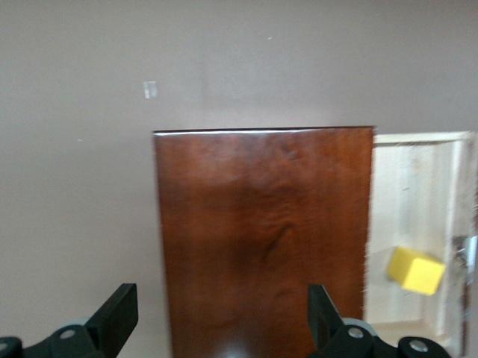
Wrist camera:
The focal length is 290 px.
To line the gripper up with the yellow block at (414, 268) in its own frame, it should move 10.3 inches to the right and 3.4 inches down.
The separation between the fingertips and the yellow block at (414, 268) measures 14.5 inches.
